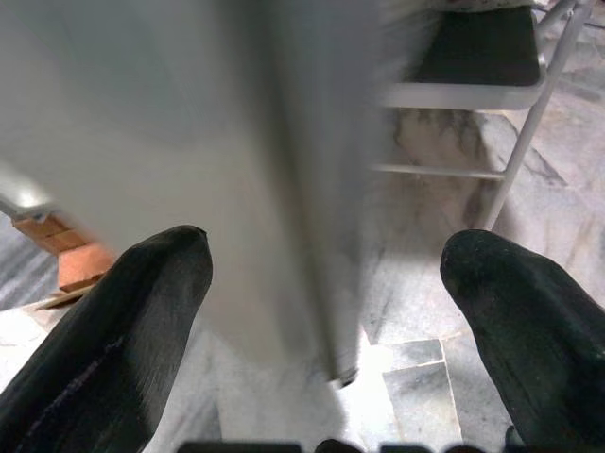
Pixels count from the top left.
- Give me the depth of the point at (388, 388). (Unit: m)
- 0.743 meters
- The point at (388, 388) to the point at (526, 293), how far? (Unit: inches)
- 29.3 inches
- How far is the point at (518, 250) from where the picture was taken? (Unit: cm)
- 8.2 centimeters
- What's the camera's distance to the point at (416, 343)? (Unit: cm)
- 77.8 centimeters
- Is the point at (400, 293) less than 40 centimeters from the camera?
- no
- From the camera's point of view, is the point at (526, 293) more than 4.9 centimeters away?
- yes
